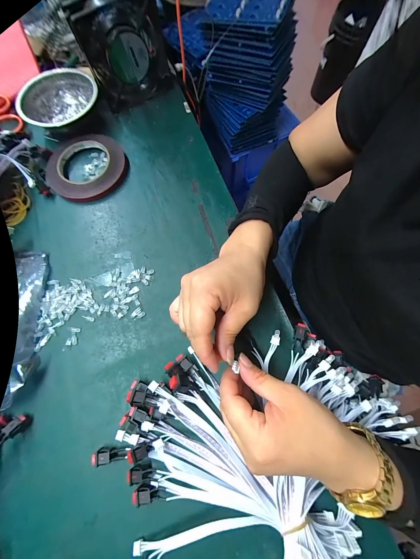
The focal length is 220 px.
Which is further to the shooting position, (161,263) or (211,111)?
(211,111)

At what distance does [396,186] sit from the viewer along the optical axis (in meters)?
0.165

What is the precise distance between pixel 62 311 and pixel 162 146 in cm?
29.8

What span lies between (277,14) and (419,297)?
0.670 m

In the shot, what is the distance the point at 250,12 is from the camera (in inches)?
19.27

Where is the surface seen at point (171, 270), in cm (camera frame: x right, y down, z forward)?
(-5.2, -1.2, 29.9)

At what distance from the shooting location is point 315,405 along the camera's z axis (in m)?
0.179

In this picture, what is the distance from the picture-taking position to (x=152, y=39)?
38.6 cm

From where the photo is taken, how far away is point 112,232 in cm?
31.9

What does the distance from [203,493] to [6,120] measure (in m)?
0.611

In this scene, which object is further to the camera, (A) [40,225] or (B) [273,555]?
(A) [40,225]

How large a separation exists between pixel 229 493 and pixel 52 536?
18.3cm

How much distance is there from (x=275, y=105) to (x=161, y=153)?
503 millimetres

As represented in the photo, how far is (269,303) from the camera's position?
28.2 centimetres

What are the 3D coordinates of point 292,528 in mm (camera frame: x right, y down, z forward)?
(70, 211, 185)

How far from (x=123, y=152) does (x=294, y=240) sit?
13.00 inches

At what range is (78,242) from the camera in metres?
0.315

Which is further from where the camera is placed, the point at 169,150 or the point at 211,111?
the point at 211,111

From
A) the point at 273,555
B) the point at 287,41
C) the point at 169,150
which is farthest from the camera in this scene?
the point at 287,41

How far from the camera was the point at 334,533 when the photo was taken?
199 millimetres

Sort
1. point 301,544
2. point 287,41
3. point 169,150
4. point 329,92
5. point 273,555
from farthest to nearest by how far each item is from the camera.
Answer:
point 329,92 → point 287,41 → point 169,150 → point 273,555 → point 301,544

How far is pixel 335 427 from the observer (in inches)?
6.74

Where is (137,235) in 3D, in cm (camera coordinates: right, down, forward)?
(-10.5, -6.5, 31.9)
